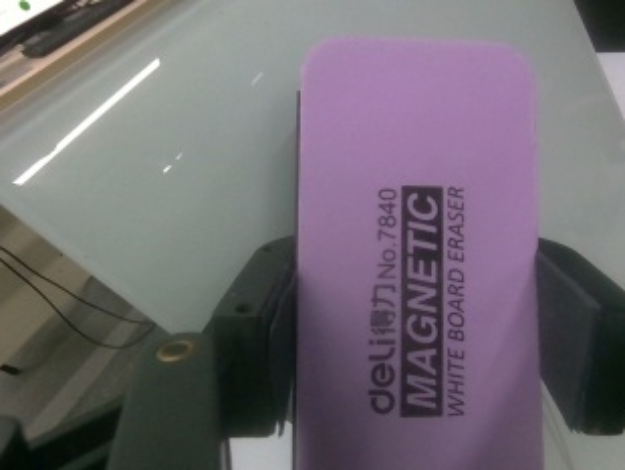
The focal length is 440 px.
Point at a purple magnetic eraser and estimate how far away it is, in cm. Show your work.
Pixel: (420, 388)
Edges: (299, 261), (533, 261)
Size in pixels = 533 - 299 = 234 px
True size ≈ 4.7 cm
Distance = focal length × true size / size in pixels = 440 × 4.7 / 234 = 8.8 cm
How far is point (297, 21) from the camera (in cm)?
12.5
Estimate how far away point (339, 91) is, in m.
0.087
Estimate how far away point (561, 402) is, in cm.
8.0
